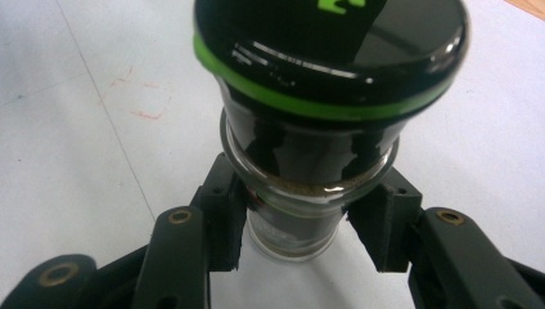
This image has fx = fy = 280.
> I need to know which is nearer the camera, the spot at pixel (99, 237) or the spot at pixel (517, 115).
The spot at pixel (99, 237)
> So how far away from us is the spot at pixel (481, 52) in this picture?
189 millimeters
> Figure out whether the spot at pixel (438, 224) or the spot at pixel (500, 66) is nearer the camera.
The spot at pixel (438, 224)
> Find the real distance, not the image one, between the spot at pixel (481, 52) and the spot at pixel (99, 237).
255 millimeters
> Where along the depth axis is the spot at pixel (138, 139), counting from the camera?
156 millimeters
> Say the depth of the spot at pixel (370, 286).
117 millimeters
